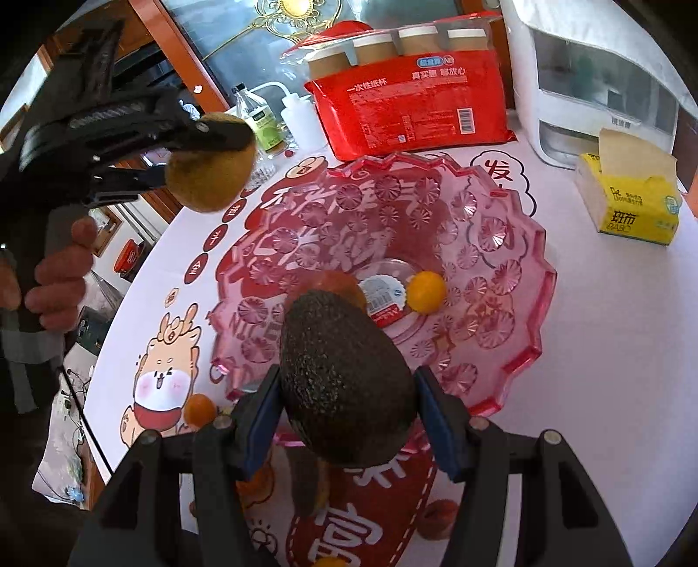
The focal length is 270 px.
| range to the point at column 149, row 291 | 44.0 centimeters |
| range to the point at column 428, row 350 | 20.4 centimeters |
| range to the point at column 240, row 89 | 39.2 centimeters |
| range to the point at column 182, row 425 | 24.8 centimeters |
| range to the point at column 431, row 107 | 28.2 centimeters |
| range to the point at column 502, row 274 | 17.3 centimeters |
